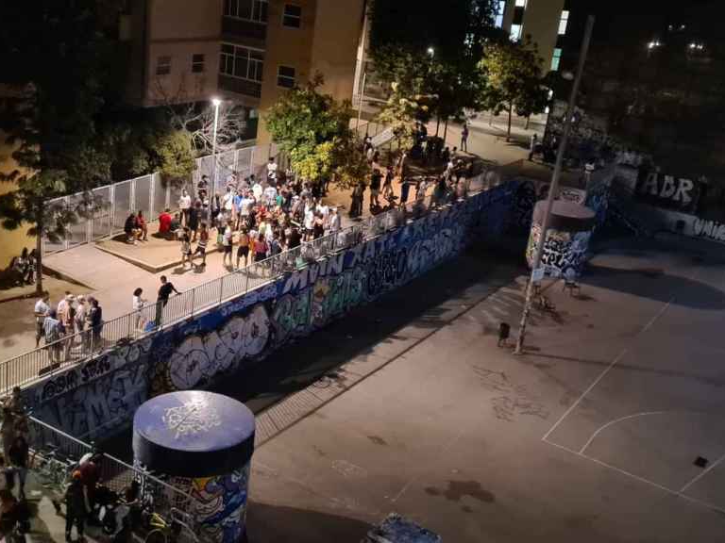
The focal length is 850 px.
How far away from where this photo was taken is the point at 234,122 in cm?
3973

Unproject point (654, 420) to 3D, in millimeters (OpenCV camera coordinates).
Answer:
(9125, 4681, 27016)

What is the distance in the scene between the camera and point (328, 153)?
34972 mm

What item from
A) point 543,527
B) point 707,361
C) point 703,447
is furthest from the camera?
point 707,361

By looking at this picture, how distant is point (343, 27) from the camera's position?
46.2 metres

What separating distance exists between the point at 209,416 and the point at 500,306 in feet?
65.6

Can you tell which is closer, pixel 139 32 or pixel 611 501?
pixel 611 501

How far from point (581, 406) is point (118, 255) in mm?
16416

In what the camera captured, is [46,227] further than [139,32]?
No

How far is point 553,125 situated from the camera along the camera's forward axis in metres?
54.2

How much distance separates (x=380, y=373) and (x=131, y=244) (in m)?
10.4

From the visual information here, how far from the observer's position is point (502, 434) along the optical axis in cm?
2510

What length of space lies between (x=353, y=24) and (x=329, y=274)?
2133 centimetres

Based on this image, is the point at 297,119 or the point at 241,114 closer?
the point at 297,119

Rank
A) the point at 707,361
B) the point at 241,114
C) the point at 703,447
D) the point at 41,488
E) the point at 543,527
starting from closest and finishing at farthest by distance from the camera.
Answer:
the point at 41,488
the point at 543,527
the point at 703,447
the point at 707,361
the point at 241,114

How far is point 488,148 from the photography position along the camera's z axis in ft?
175

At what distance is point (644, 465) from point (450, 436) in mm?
5484

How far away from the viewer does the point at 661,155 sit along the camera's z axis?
5252 centimetres

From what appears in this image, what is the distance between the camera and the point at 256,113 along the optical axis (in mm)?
51934

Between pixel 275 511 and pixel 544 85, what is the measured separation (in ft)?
134

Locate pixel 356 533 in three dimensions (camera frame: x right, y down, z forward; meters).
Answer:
(-0.15, 6.07, 19.69)

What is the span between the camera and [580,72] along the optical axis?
28.6 metres

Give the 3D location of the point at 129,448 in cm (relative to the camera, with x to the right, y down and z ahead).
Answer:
(-610, 464, 2200)
